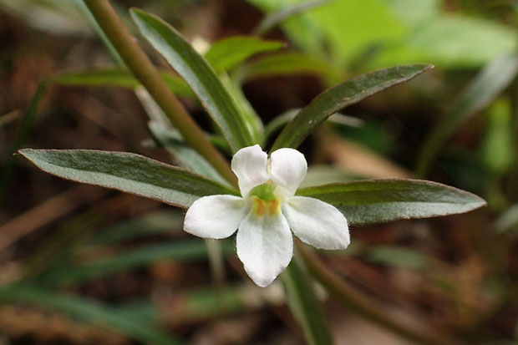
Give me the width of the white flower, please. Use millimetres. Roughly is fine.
~14 mm
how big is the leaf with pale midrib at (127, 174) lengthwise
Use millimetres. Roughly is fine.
~21 mm
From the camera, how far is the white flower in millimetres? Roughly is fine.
~84 mm
